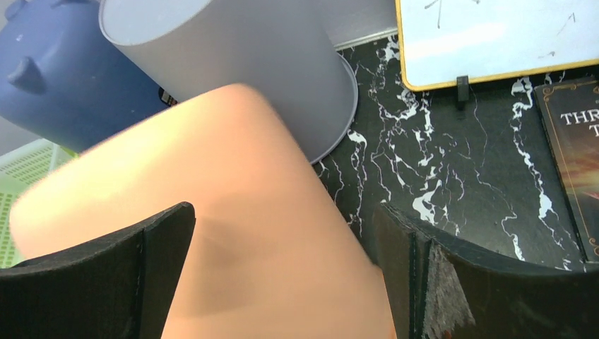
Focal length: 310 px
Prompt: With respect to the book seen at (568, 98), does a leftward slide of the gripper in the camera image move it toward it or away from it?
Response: away from it

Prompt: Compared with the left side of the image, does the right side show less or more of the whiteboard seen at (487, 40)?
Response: more

